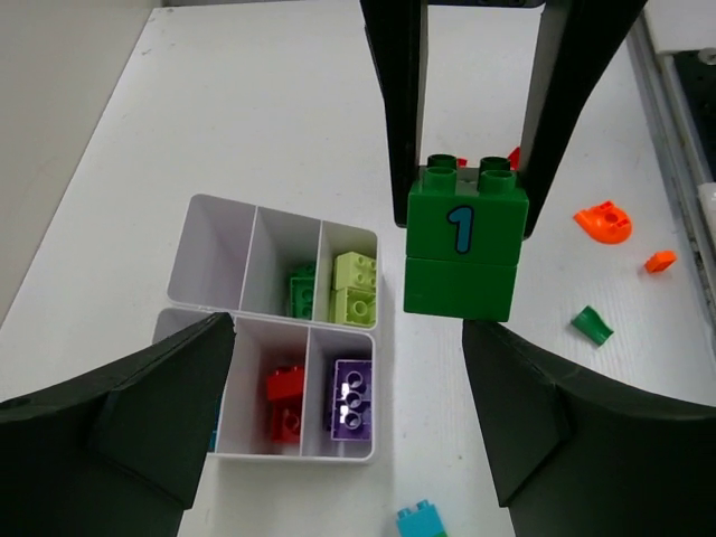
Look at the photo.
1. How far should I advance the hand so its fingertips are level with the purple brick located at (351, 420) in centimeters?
4.7 centimeters
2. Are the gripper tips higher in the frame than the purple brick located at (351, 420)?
Yes
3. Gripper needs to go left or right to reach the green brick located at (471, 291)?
Right
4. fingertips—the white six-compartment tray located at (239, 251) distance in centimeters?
29.3 centimeters
